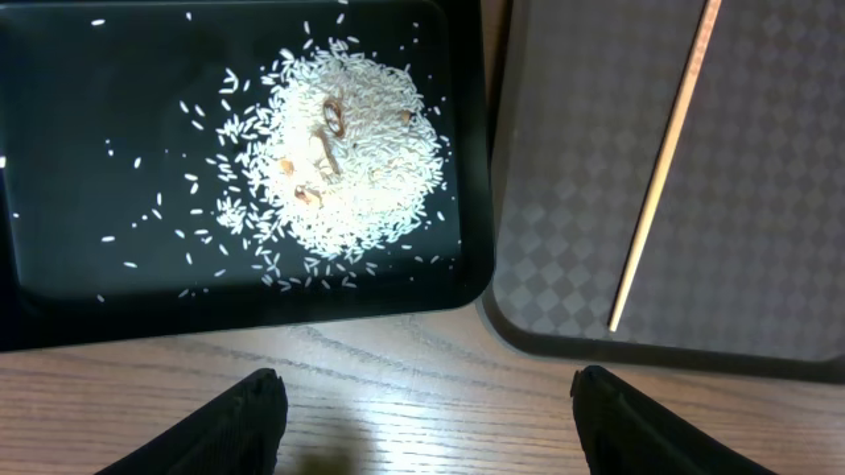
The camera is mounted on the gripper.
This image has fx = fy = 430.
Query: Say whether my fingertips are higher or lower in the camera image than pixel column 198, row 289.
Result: In the camera image, the fingertips appear lower than pixel column 198, row 289.
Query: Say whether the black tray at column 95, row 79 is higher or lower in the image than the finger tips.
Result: In the image, the black tray at column 95, row 79 appears higher than the finger tips.
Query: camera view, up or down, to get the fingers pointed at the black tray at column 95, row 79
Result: The gripper should go up.
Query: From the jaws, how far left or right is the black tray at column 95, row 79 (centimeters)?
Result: For the black tray at column 95, row 79: 18 centimetres left.
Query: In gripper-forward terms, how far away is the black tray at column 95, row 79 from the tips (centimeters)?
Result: The black tray at column 95, row 79: 18 centimetres.
